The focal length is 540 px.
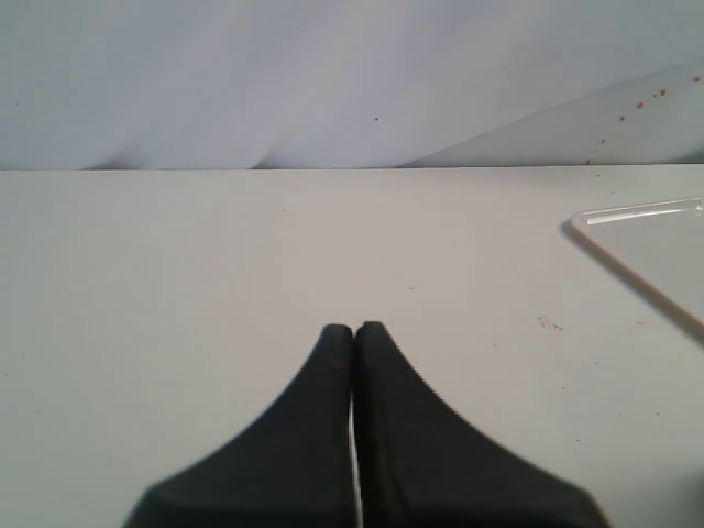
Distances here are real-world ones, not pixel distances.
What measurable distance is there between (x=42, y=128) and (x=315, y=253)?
0.399m

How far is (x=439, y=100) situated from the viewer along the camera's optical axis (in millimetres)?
680

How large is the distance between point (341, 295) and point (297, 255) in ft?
0.258

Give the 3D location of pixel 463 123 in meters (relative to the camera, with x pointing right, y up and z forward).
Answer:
(0.147, 0.149, 0.701)

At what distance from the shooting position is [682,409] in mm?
351

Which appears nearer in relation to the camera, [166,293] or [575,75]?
[166,293]

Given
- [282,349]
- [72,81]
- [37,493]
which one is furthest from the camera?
[72,81]

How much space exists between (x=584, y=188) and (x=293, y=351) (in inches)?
17.70

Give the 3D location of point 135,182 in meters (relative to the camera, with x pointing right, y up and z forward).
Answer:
(-0.264, 0.071, 0.672)

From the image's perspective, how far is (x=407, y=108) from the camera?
68.2cm

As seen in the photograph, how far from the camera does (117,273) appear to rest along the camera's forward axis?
0.490m

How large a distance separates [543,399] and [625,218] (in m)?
0.324

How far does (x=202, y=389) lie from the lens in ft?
1.197

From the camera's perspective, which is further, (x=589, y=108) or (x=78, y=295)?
(x=589, y=108)

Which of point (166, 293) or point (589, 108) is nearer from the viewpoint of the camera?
point (166, 293)

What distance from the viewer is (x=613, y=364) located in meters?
0.388

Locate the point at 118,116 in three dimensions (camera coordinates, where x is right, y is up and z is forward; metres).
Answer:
(-0.281, 0.150, 0.663)

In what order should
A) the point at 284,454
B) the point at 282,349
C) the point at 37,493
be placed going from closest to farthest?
1. the point at 284,454
2. the point at 37,493
3. the point at 282,349

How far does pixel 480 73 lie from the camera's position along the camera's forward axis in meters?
0.663

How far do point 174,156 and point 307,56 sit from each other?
0.709ft

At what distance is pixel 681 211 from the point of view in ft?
2.004

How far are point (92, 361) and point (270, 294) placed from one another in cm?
14.1

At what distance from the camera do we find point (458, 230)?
0.567 metres
